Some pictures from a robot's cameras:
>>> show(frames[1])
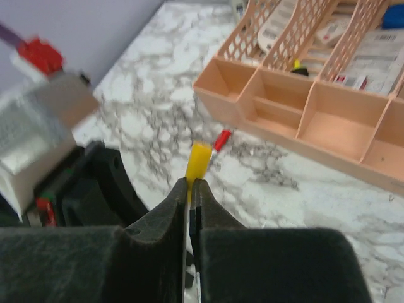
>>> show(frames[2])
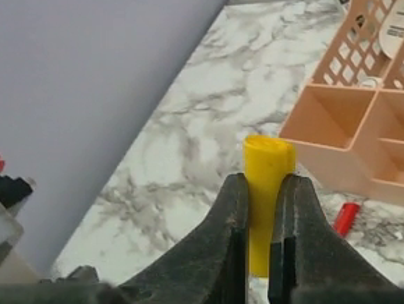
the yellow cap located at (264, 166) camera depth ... 139 mm
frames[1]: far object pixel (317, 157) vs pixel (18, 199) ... pixel (317, 157)
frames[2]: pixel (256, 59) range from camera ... 746 mm
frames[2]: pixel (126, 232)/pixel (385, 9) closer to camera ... pixel (385, 9)
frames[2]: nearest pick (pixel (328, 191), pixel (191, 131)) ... pixel (328, 191)
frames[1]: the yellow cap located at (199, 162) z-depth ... 140 mm
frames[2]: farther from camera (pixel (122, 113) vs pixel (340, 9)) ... pixel (122, 113)
